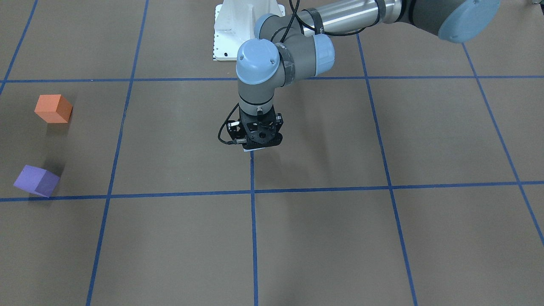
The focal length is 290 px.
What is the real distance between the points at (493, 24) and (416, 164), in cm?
77.0
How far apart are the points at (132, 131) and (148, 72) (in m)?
0.228
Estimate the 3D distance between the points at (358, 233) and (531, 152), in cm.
64.1
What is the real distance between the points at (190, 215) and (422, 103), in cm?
82.8
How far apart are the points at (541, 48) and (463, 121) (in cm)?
52.7
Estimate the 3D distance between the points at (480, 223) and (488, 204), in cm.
6.9
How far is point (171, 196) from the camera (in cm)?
81.7
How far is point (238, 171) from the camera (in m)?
0.856
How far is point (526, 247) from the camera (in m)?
0.808
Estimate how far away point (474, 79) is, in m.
1.050
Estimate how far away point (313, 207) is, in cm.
82.4
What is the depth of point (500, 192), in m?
0.873
